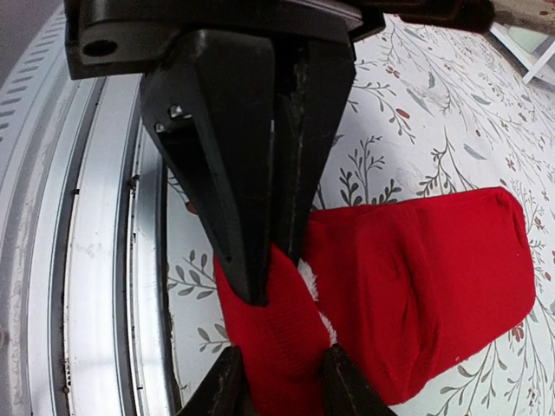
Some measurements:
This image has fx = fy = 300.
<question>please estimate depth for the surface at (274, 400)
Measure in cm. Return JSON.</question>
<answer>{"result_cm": 8.4}</answer>
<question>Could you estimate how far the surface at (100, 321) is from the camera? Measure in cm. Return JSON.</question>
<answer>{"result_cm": 9.3}</answer>
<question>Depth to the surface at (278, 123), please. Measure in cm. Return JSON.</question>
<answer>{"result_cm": 8.0}</answer>
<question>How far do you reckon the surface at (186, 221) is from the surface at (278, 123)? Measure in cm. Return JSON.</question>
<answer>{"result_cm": 6.3}</answer>
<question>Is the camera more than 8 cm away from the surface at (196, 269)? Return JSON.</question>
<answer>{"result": true}</answer>
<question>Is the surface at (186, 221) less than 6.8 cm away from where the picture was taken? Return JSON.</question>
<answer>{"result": false}</answer>
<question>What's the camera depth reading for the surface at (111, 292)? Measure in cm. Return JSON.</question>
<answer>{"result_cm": 9.9}</answer>
